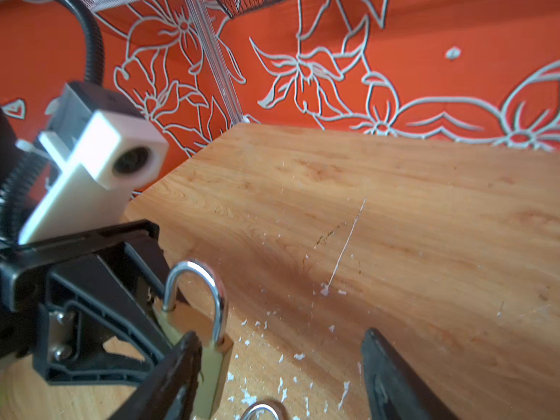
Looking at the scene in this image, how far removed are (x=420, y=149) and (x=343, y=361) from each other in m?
0.380

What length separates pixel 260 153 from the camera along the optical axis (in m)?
0.624

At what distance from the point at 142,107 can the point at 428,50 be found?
0.670 m

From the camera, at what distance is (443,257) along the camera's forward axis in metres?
0.297

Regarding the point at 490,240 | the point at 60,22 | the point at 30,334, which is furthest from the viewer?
the point at 60,22

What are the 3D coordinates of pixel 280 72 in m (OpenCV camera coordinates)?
(0.000, -0.346, 0.642)

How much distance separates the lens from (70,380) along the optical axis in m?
0.136

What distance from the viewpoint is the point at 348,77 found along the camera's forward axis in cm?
53.2

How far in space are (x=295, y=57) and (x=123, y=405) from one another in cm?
66.2

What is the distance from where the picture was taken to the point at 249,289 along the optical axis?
0.342 meters

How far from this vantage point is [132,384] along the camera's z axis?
5.17 inches

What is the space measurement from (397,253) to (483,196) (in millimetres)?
156

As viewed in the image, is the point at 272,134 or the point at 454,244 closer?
the point at 454,244

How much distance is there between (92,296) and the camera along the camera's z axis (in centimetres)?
12.2

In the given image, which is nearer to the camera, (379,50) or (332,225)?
(332,225)

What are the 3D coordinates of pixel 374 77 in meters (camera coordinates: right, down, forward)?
(0.196, -0.259, 0.497)

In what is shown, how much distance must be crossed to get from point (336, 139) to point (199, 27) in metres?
0.515

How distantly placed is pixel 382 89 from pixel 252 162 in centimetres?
32.5

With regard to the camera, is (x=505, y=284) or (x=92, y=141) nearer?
(x=92, y=141)

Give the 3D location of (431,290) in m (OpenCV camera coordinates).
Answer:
(0.169, 0.084, 0.274)

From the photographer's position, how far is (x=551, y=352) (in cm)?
21.2

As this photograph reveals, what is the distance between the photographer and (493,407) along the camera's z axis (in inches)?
7.86

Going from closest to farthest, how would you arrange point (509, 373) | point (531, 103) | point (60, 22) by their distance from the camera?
point (509, 373) < point (531, 103) < point (60, 22)
